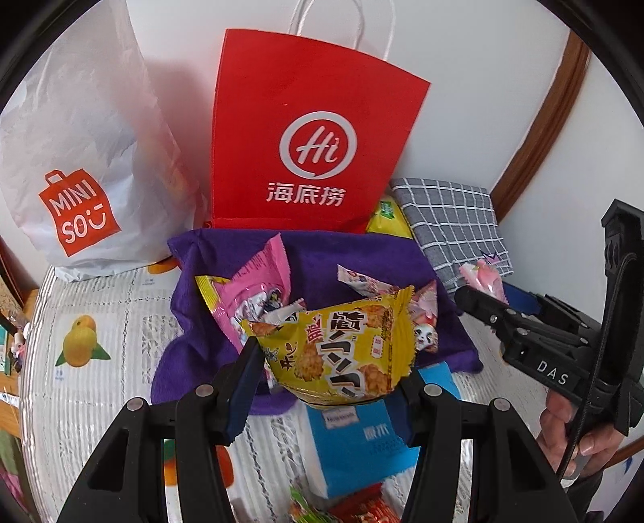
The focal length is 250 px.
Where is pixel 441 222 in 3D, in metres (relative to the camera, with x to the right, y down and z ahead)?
(0.237, -0.107, 0.417)

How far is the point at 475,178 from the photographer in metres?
0.481

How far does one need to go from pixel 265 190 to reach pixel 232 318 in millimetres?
149

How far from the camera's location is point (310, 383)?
91 mm

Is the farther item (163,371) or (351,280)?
(351,280)

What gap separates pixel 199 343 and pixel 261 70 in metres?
0.253

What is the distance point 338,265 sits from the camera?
1.015ft

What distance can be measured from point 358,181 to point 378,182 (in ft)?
0.099

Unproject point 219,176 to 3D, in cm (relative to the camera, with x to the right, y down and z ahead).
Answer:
(-10.5, -11.1, 23.6)

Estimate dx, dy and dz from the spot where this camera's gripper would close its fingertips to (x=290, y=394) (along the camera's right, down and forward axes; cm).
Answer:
(-2.2, 6.1, 5.8)

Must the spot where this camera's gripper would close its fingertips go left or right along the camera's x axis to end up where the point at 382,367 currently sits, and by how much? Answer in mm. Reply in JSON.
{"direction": "right", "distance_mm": 23}

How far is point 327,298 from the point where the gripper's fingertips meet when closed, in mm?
174

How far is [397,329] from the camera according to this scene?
0.088m

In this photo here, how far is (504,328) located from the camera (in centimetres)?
11.3

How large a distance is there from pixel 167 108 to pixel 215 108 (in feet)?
0.419

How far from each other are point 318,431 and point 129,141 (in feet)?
0.909

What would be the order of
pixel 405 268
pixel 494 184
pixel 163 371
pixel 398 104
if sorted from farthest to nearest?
pixel 494 184 → pixel 405 268 → pixel 398 104 → pixel 163 371

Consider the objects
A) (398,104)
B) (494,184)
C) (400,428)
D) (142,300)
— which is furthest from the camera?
(494,184)

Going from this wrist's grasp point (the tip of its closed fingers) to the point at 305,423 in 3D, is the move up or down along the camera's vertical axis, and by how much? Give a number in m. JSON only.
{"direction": "down", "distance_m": 0.073}

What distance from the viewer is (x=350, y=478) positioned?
0.134m

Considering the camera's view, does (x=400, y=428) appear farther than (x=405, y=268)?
No

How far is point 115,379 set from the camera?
0.171 m

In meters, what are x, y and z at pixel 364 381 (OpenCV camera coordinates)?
(0.017, 0.036, 0.081)

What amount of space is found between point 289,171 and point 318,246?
0.376 feet

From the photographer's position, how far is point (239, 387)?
0.078 meters

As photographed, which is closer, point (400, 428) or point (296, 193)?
point (400, 428)

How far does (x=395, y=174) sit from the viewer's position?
1.382 ft
